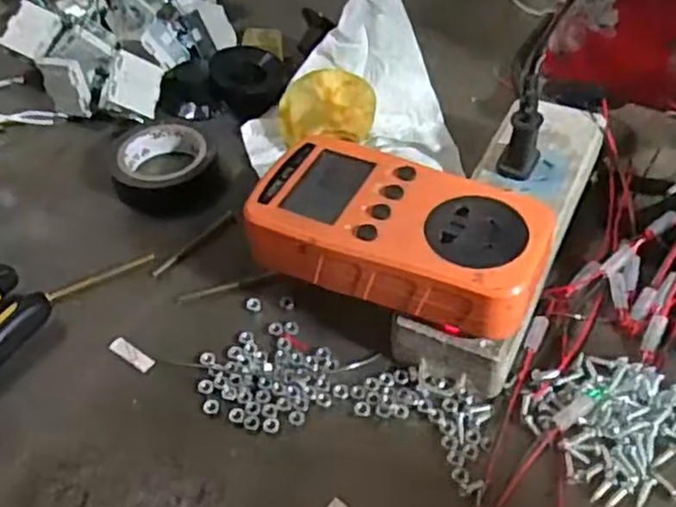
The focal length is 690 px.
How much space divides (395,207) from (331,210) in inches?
1.09

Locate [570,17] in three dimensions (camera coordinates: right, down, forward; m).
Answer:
(0.146, -0.148, 0.431)

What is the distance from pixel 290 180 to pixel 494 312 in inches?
4.31

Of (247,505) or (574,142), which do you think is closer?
(247,505)

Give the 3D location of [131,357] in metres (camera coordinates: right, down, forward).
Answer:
(-0.097, 0.049, 0.324)

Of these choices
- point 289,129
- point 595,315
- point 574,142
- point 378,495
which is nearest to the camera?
point 378,495

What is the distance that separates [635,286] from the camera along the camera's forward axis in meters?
0.340

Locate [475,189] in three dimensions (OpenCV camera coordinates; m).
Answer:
(0.061, -0.028, 0.303)

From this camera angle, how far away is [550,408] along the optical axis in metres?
0.299

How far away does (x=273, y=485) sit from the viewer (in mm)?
284

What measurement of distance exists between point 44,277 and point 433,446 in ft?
0.693

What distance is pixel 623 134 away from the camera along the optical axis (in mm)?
427

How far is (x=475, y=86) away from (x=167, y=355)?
270 millimetres

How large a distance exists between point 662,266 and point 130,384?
0.263 m

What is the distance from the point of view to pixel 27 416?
11.87 inches

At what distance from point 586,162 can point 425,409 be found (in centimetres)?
16.0

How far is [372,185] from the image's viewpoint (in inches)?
12.02

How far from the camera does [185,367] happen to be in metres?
0.321

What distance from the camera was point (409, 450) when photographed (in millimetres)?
292

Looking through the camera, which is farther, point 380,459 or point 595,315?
point 595,315

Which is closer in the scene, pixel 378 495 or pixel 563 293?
pixel 378 495

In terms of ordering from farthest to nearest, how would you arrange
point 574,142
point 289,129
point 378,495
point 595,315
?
point 289,129
point 574,142
point 595,315
point 378,495

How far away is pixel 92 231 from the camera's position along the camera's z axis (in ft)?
1.247
